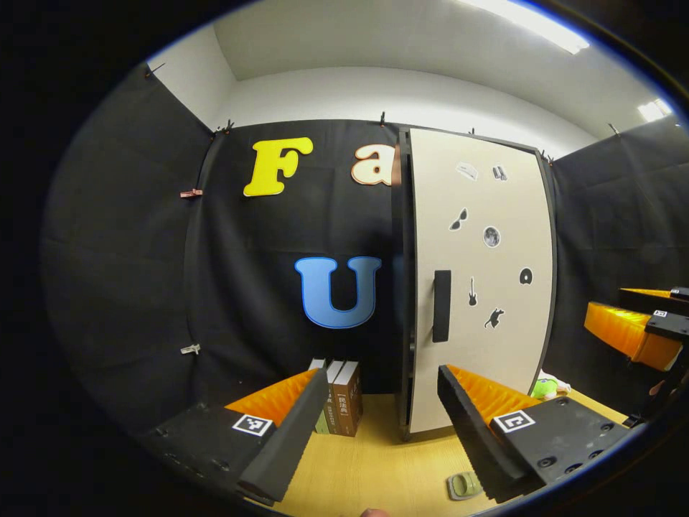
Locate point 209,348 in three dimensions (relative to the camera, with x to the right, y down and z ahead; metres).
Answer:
(-0.591, 0.422, 0.789)

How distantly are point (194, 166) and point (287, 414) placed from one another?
1.077 m

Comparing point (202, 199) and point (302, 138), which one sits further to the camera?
point (302, 138)

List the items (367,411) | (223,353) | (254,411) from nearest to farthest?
(254,411) < (367,411) < (223,353)

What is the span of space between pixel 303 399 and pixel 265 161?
3.339 ft

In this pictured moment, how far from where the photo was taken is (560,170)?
751 mm

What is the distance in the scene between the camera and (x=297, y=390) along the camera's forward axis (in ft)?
0.375

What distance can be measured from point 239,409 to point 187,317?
2.971 feet

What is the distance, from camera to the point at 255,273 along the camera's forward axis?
2.831 ft

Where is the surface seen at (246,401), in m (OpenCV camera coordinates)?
(-0.057, 0.086, 0.093)

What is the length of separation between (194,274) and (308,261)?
487 millimetres

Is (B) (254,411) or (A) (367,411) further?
(A) (367,411)

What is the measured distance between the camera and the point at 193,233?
792mm

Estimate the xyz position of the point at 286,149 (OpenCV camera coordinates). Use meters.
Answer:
(-0.277, -0.549, 0.907)

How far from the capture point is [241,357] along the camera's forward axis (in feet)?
2.732

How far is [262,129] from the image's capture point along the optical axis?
89.3 cm

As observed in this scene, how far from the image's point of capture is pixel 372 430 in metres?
0.546

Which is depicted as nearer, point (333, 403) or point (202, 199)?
point (333, 403)

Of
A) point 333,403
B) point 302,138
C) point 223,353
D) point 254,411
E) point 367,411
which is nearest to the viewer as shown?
point 254,411

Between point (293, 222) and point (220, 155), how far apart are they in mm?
536

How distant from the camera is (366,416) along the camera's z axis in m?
0.635

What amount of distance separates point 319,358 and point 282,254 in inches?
19.51

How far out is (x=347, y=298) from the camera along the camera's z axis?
87.4cm
